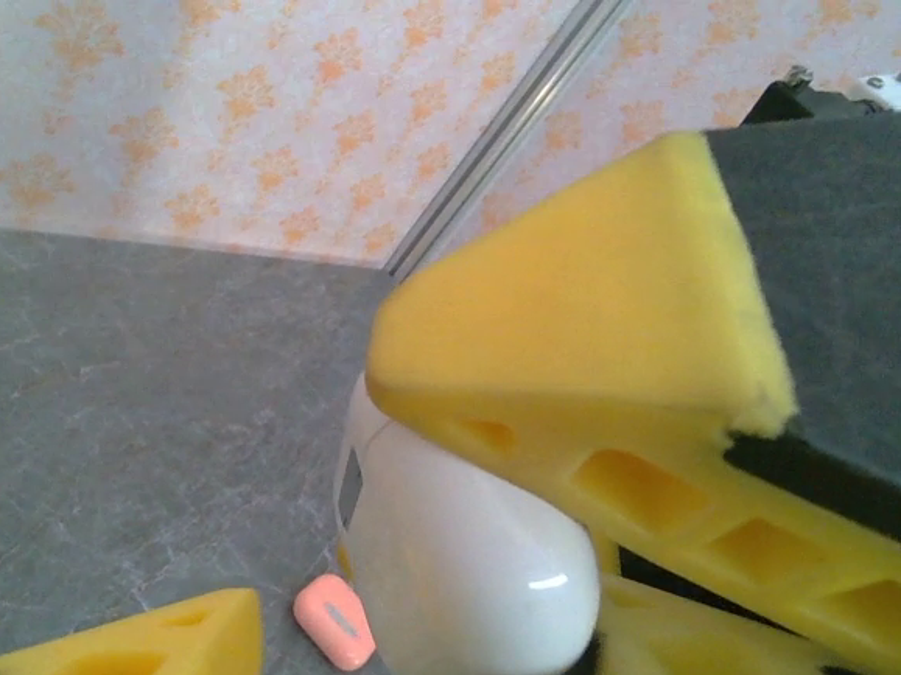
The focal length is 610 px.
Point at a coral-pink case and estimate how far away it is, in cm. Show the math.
Position in the image: (333, 619)
Endpoints: (307, 584), (368, 658)
Apparent size = √((368 − 307)² + (658 − 584)²) = 96 px
Real size ≈ 5.9 cm
Distance from the camera = focal length × real size / apparent size = 610 × 5.9 / 96 = 37.5 cm
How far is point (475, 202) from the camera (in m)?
0.809
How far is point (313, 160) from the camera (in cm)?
64.4
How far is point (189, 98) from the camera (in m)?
0.508
